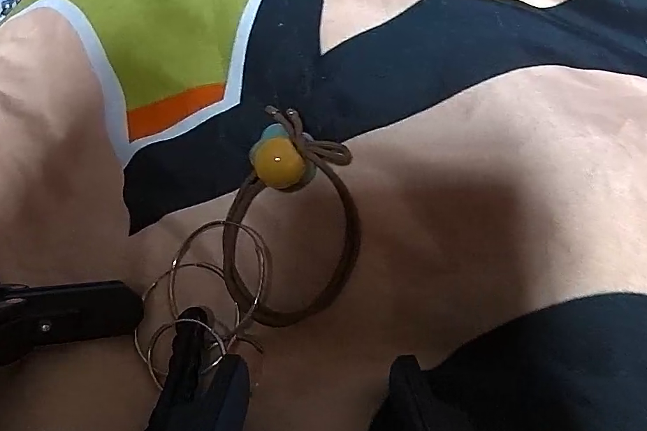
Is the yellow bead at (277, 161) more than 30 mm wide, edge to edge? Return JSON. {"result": false}
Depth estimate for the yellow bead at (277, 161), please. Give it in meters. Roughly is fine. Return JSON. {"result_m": 0.14}
